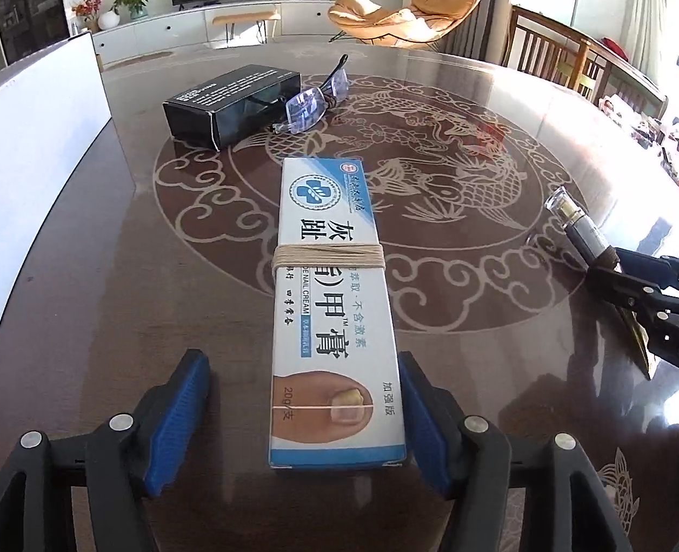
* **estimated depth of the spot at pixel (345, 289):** 4.7 inches
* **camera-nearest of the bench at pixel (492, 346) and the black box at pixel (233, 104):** the bench
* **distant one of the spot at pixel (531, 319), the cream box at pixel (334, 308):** the spot at pixel (531, 319)
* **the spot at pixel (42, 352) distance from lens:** 4.3 inches
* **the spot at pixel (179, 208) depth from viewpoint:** 7.0 inches
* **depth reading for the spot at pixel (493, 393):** 5.1 inches
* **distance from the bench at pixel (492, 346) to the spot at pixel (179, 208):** 7.3 inches
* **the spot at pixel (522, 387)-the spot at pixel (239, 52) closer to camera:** the spot at pixel (522, 387)
